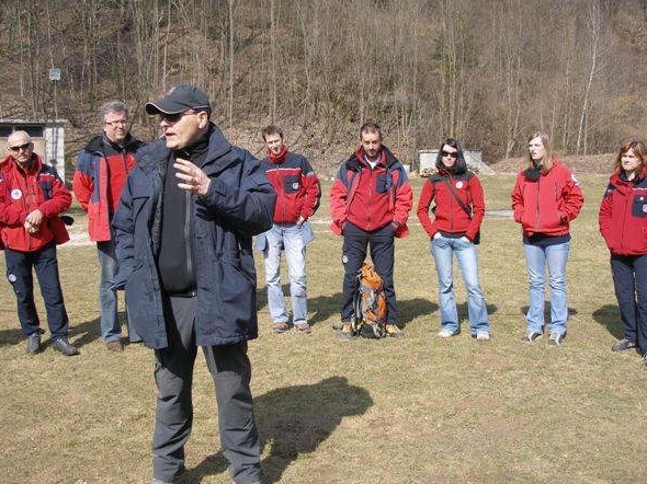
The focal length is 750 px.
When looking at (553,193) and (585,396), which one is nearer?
(585,396)

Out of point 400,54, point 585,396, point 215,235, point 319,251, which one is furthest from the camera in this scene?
point 400,54

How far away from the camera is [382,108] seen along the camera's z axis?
146 ft

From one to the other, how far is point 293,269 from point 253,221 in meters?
4.00

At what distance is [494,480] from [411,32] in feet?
138

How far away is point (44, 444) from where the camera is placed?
15.3 ft

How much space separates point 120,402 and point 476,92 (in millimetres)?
44799

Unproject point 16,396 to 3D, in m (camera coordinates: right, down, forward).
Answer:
(-2.28, 1.15, 5.56)

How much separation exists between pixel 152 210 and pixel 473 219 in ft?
13.1

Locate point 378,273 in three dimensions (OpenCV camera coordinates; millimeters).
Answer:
(546, 308, 7444)

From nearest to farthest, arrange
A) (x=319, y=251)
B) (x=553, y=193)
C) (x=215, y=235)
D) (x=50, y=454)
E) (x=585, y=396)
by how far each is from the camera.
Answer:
1. (x=215, y=235)
2. (x=50, y=454)
3. (x=585, y=396)
4. (x=553, y=193)
5. (x=319, y=251)

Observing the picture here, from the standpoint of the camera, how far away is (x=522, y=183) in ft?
23.4

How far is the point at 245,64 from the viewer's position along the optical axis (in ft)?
149

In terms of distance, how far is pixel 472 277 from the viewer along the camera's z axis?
7.08 meters

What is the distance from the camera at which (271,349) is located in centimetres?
689

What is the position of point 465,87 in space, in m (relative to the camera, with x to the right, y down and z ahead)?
(8.67, -9.47, 46.25)

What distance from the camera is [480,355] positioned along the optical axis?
6669 millimetres

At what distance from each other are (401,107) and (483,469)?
134ft

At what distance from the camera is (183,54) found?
43733mm

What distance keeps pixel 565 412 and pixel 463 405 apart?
2.28 feet

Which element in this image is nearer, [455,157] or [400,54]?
[455,157]

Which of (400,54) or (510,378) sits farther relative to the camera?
(400,54)

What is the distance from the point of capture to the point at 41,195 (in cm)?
667
